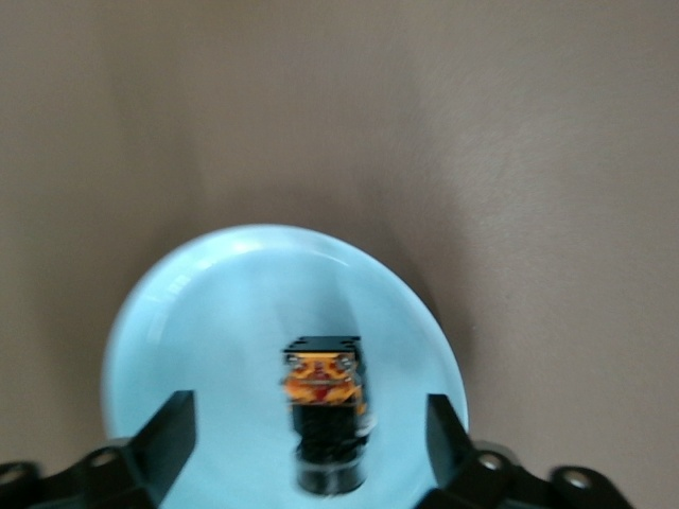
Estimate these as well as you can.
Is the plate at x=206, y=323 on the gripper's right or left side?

Left.

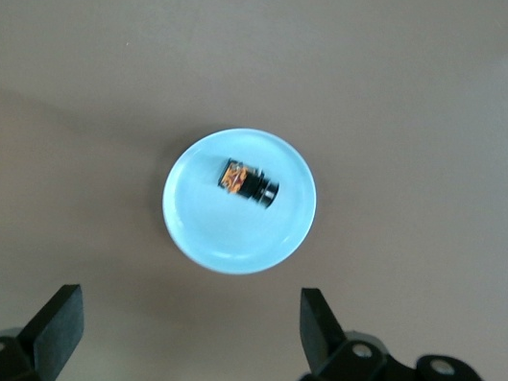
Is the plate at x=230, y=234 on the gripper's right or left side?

Right.

